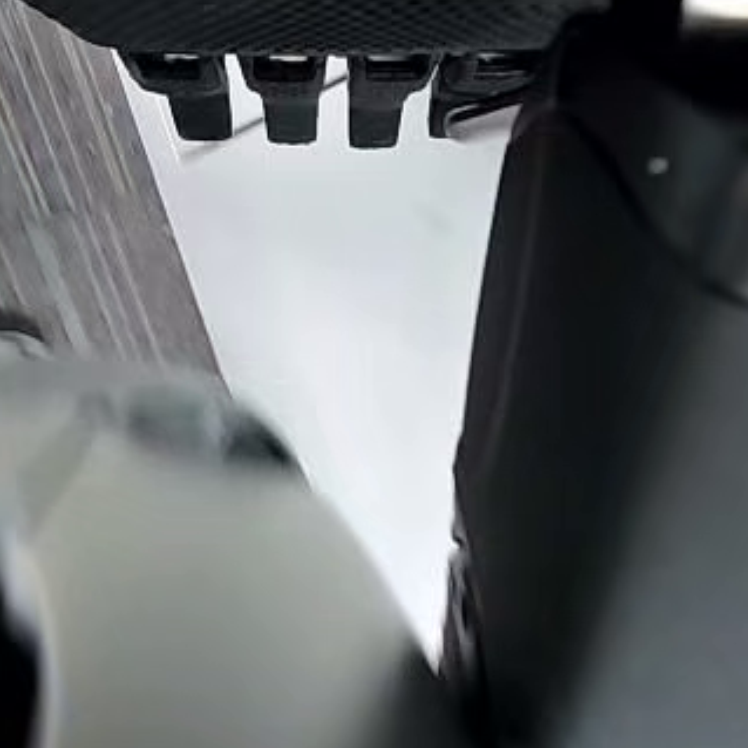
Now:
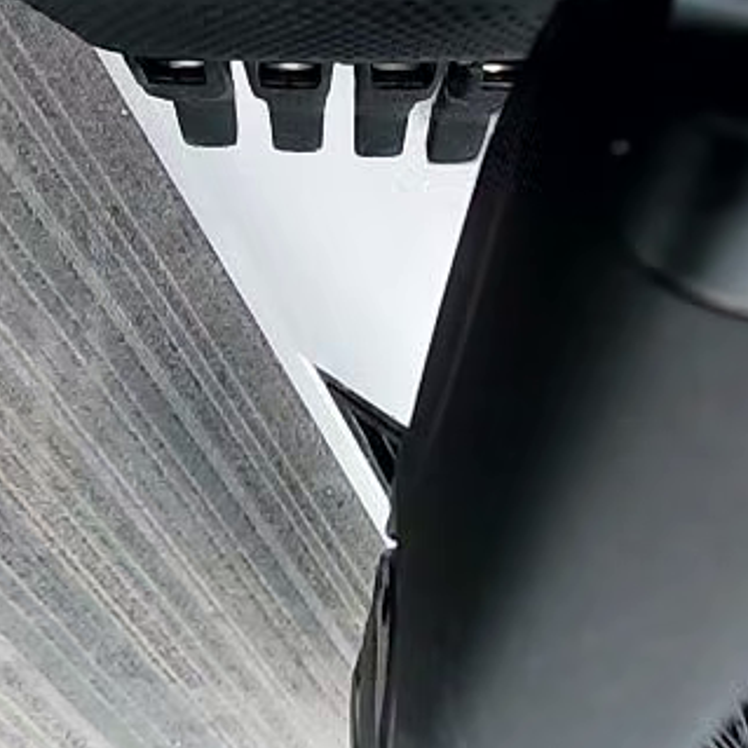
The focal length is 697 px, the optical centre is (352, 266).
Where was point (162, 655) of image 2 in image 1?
out of view
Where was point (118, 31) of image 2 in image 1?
on the gripper
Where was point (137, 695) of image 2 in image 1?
out of view
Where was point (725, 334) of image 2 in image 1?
on the gripper
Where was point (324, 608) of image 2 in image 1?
out of view
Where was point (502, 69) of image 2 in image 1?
on the gripper
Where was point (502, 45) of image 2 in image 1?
on the gripper
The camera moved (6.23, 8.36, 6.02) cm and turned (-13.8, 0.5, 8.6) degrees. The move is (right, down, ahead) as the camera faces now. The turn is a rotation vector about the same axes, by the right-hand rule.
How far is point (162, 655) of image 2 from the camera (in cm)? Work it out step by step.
Match in image 1: out of view, so can't triangulate
Depth ≈ 67.5 cm
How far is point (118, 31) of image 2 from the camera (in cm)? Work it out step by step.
Match in image 1: it moves with the camera, so can't triangulate
Depth ≈ 7.9 cm
